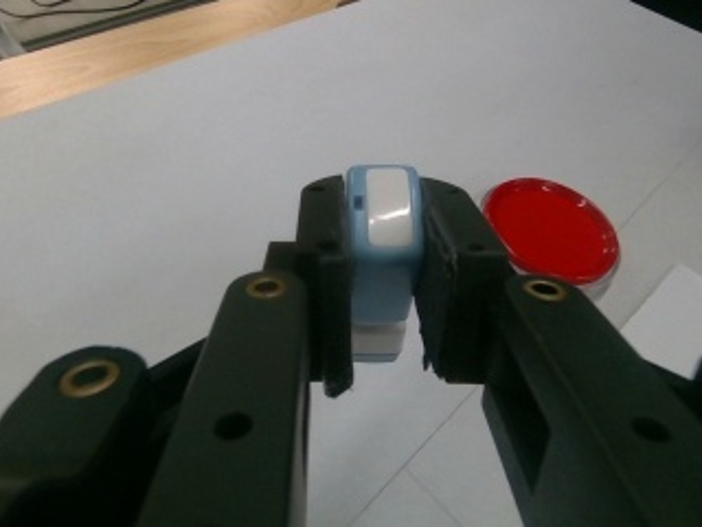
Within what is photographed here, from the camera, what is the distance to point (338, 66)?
1.175 ft

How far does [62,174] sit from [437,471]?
24.2 cm

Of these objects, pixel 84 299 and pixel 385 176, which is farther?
pixel 84 299

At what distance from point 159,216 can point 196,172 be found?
1.47 inches

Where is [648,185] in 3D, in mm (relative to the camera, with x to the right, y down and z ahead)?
(201, -53, 322)

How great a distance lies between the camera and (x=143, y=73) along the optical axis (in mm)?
320

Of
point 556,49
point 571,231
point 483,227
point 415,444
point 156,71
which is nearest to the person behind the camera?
point 483,227

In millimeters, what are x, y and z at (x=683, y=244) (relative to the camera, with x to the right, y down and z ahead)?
(203, -11, 290)

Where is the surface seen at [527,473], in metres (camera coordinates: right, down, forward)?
(0.026, 0.031, 0.071)

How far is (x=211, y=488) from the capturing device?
46 mm

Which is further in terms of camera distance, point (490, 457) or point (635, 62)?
point (635, 62)

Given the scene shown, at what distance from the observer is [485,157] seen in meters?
0.317

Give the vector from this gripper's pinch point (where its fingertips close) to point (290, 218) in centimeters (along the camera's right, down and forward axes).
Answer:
(-3.7, -2.0, 15.2)

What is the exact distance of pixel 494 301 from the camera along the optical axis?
86 mm

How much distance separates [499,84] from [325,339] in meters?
0.346

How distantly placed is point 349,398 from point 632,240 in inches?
7.98

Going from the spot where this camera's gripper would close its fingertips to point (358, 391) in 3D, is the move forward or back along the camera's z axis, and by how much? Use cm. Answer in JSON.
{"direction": "forward", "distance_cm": 9.7}

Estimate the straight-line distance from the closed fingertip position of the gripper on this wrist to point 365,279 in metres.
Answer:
0.009

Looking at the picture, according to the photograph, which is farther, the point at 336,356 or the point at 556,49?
the point at 556,49

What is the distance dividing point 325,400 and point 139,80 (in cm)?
25.0

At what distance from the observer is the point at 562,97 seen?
0.376 metres

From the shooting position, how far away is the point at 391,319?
0.374ft

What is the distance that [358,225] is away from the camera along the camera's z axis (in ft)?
0.336

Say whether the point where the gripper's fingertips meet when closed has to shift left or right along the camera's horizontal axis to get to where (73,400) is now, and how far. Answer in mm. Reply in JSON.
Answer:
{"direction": "left", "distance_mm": 37}

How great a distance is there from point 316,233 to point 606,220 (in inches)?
9.32

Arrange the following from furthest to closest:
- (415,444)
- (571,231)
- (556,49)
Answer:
1. (556,49)
2. (571,231)
3. (415,444)

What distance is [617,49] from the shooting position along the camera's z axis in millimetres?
440
